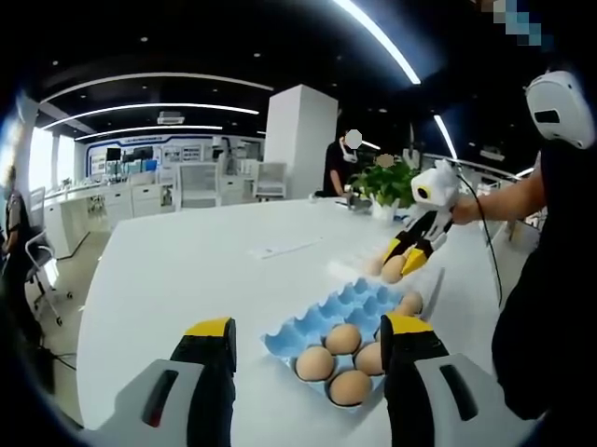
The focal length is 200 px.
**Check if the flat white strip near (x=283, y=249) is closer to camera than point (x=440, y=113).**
Yes.

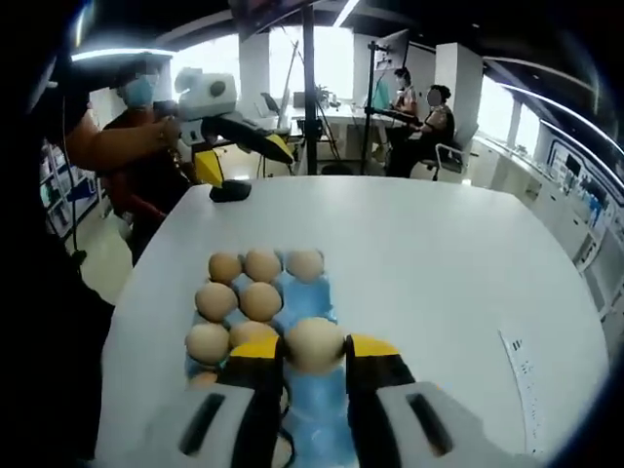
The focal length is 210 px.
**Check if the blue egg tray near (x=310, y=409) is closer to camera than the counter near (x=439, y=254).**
Yes.

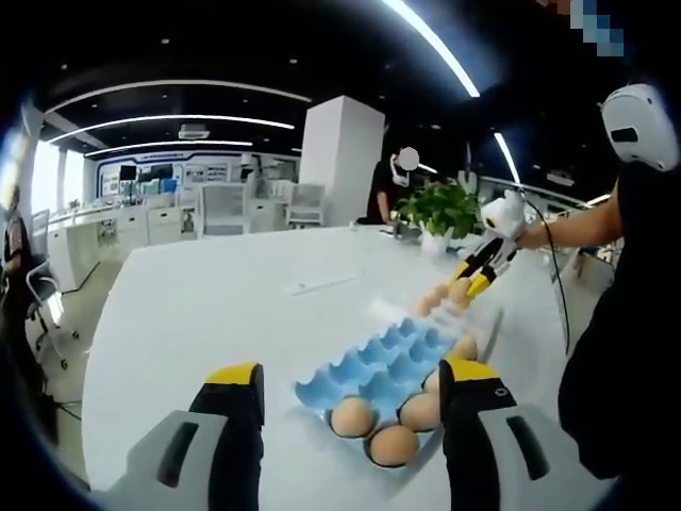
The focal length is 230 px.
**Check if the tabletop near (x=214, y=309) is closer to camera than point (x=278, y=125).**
Yes.

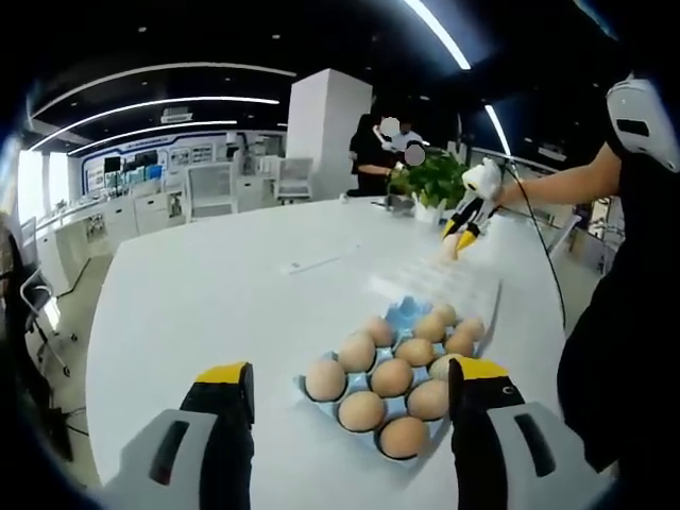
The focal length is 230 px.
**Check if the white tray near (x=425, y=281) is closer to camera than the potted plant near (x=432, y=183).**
Yes.

